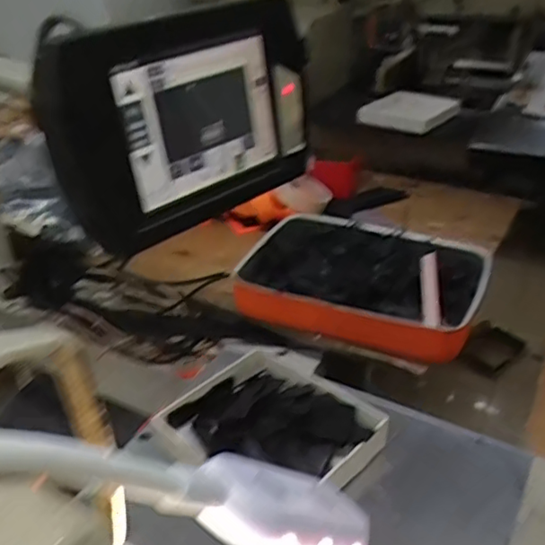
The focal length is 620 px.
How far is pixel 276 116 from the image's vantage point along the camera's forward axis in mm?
433

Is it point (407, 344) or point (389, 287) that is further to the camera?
point (389, 287)

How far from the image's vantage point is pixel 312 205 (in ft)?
2.971

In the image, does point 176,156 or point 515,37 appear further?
point 515,37

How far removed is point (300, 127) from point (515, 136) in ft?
2.334

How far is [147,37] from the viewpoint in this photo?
1.131ft

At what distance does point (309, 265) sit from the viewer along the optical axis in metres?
0.731

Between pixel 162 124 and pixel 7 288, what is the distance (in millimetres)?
541

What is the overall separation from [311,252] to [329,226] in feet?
0.248

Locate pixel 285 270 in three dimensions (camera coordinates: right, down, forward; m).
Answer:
(0.016, -0.002, 0.718)

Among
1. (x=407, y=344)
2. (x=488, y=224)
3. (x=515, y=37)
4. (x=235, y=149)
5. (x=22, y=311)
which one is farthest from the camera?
(x=515, y=37)

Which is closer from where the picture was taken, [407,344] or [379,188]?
[407,344]

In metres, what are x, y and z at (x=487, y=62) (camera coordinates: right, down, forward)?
(0.413, -0.402, 1.203)

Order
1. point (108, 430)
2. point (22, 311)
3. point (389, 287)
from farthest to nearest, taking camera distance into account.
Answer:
1. point (22, 311)
2. point (389, 287)
3. point (108, 430)

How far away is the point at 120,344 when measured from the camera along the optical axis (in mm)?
675

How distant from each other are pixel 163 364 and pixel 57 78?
1.358 feet

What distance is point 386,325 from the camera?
0.628m

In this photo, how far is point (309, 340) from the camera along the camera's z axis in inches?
27.36

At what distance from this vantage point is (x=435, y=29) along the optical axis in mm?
1209

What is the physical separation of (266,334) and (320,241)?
0.142 m

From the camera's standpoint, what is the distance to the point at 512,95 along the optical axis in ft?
3.598

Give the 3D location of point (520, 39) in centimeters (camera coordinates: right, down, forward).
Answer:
(46.3, -43.4, 117.3)

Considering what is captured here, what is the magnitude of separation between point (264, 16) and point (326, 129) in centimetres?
75.8
